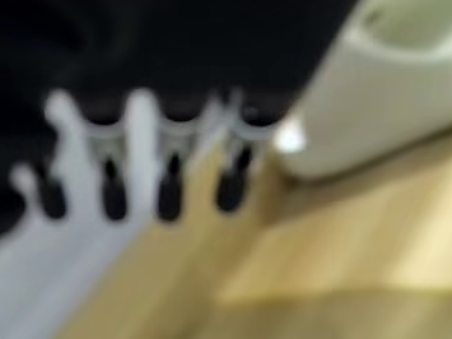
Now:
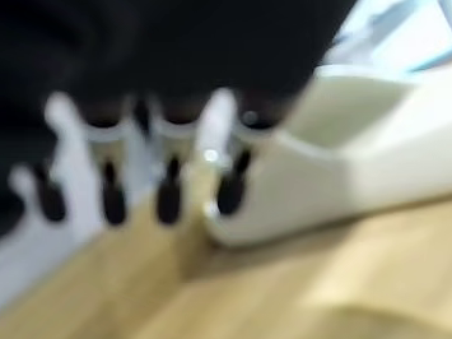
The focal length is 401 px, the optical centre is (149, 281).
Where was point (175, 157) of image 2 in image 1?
on the gripper
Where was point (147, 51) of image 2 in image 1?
on the gripper
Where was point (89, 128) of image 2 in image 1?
on the gripper
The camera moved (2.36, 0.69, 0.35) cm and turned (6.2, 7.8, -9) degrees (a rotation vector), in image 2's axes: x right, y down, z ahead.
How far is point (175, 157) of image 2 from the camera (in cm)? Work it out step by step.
Match in image 1: it moves with the camera, so can't triangulate
Estimated depth ~ 13.8 cm
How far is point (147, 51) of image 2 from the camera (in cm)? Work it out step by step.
Match in image 1: it moves with the camera, so can't triangulate
Estimated depth ~ 7.3 cm
